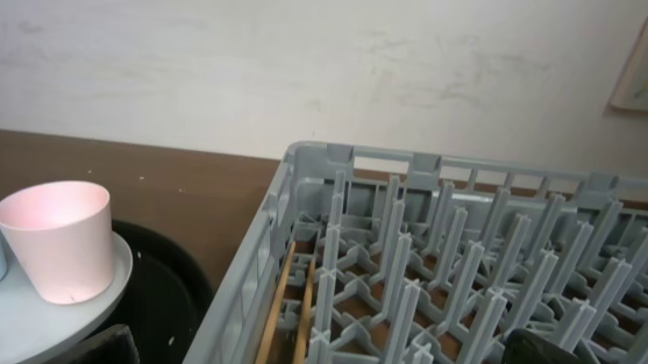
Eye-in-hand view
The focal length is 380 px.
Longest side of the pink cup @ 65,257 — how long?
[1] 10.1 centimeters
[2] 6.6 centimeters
1

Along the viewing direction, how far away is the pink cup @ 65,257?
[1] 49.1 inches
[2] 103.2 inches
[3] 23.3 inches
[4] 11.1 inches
4

